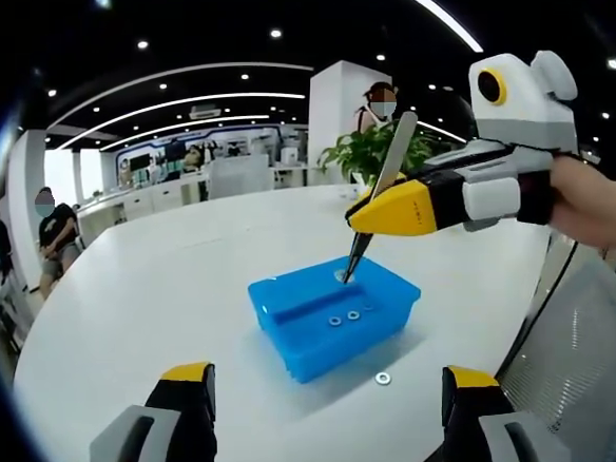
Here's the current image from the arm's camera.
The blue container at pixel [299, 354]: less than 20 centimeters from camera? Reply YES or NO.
YES
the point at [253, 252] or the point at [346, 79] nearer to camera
point at [253, 252]
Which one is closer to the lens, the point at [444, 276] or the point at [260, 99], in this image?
point at [444, 276]
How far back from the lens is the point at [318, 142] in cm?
326
